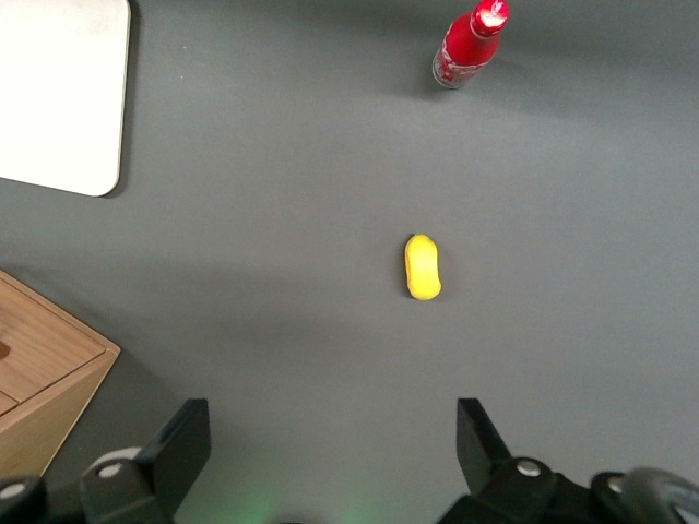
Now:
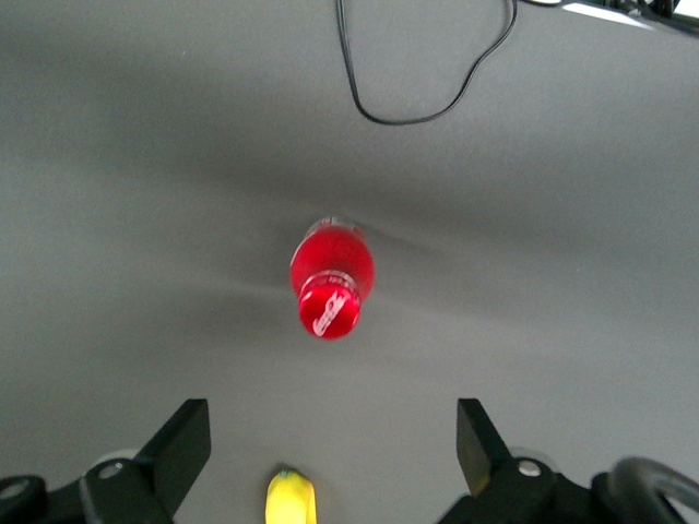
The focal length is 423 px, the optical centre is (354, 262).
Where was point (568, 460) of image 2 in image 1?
[624, 231]
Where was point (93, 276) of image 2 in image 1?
[290, 94]
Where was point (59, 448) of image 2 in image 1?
[262, 221]
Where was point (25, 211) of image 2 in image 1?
[249, 50]
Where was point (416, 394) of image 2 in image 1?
[510, 178]
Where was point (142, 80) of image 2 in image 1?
out of view
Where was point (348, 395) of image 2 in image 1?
[461, 179]
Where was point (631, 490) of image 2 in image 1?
on the gripper
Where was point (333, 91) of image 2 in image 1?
out of view
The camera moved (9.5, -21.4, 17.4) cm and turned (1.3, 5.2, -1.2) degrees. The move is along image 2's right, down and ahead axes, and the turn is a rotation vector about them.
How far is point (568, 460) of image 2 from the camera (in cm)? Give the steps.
Same point in image 1: (624, 231)
Lens distortion: small
With the camera's turn undone = (624, 231) rotated by (-1.3, -5.2, 1.2) degrees = (573, 247)
Disparity in y = 247 − 460 = -213 px
Pixels from centre = 247 − 262 = -15 px
Depth = (focal length × move down − pixels from centre × move ahead) ÷ disparity = (423 × (-21.4) − (-15) × 17.4) ÷ (-213) = (-9052.2 − (-261)) ÷ (-213) = -8791.2 ÷ (-213) = 41.3 cm
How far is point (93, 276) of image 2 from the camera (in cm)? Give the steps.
Same point in image 1: (290, 94)
Lens distortion: small
With the camera's turn undone = (290, 94) rotated by (-1.3, -5.2, 1.2) degrees = (254, 100)
Disparity in y = 100 − 276 = -176 px
Pixels from centre = 100 − 262 = -162 px
Depth = (focal length × move down − pixels from centre × move ahead) ÷ disparity = (423 × (-21.4) − (-162) × 17.4) ÷ (-176) = (-9052.2 − (-2818.8)) ÷ (-176) = -6233.4 ÷ (-176) = 35.4 cm
